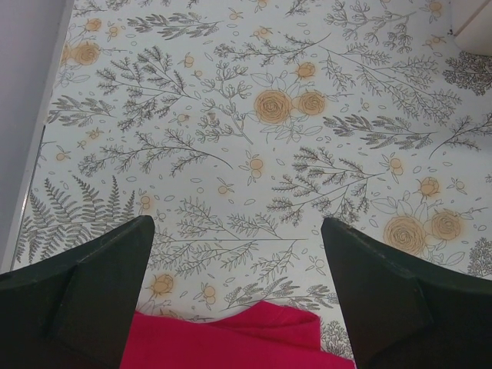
the magenta cloth near 269,336 lateral side: right
the magenta cloth near 269,336 camera range: 258 millimeters
